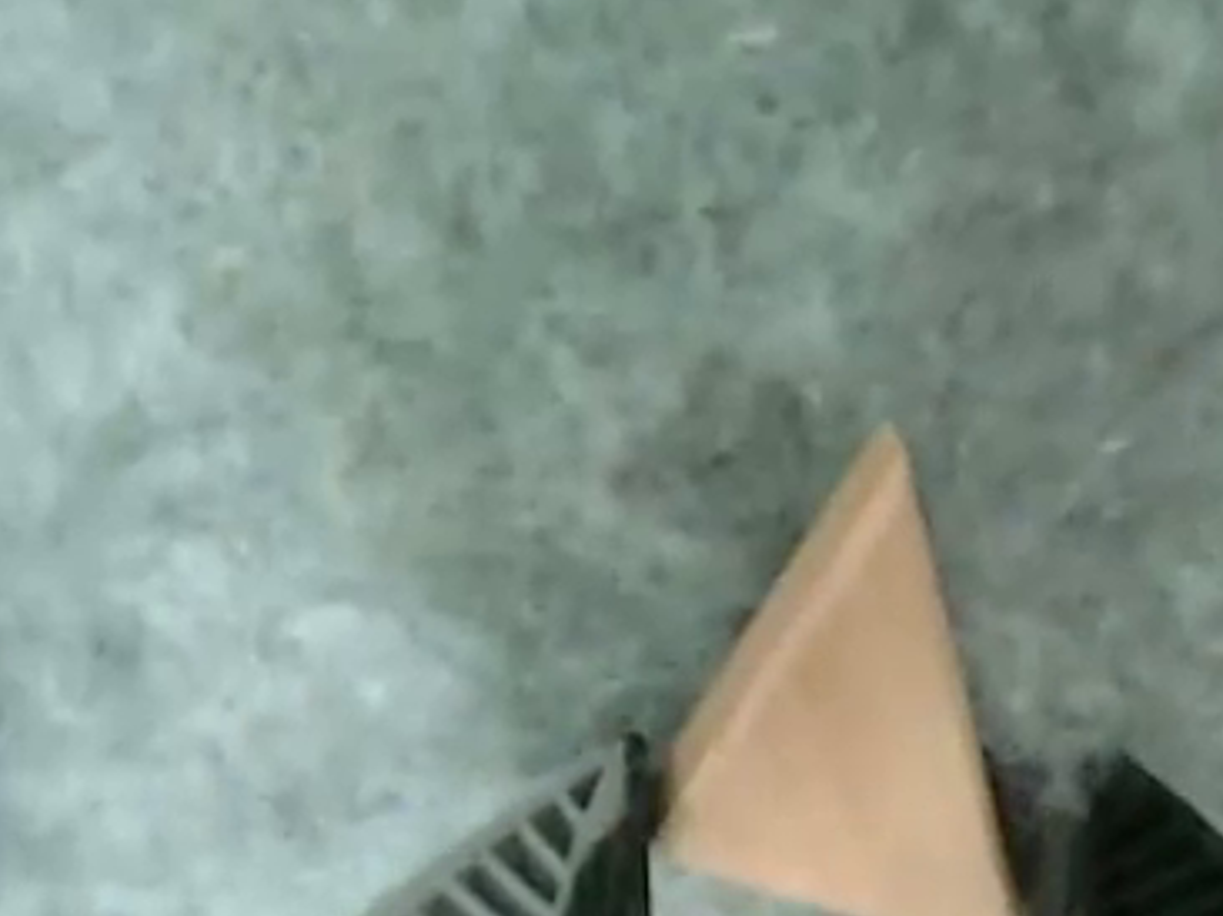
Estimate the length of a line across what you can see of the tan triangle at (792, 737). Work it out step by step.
Physical size ≈ 2.2 cm
Edge pixels: (669, 768), (967, 694)
Size in the image = √((967 - 669)² + (768 - 694)²) = 307 px
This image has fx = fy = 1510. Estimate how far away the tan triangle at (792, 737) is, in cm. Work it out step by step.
Depth = focal length · physical size / size in the image = 1510 · 2.2 / 307 = 10.8 cm
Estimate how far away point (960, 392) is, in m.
0.10
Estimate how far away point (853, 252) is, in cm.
9.4
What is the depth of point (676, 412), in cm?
9.9
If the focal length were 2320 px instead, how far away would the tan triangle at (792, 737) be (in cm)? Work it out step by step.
Depth = focal length · physical size / size in the image = 2320 · 2.2 / 307 = 16.6 cm
